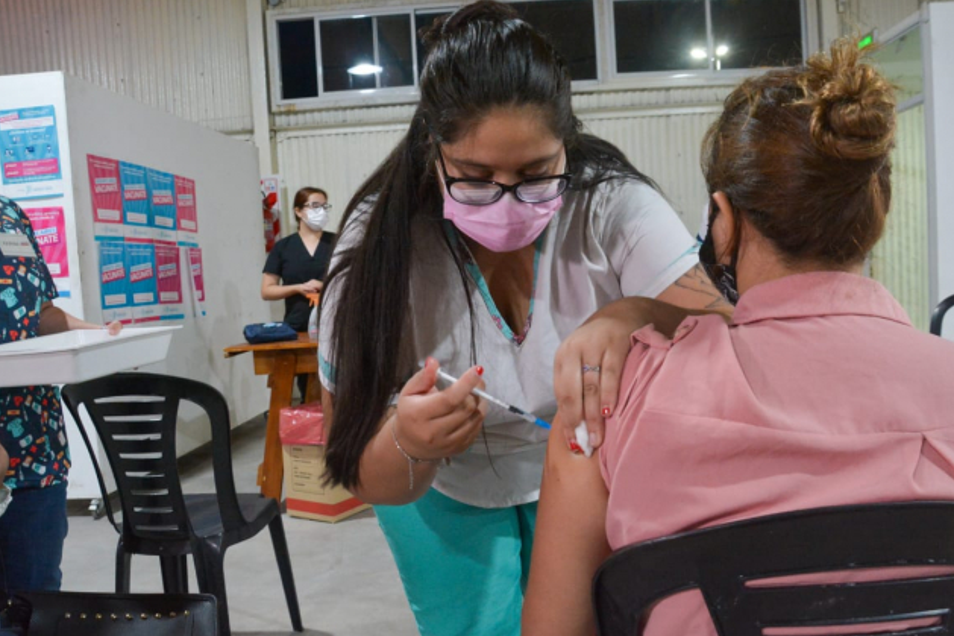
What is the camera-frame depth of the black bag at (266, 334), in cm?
375.2
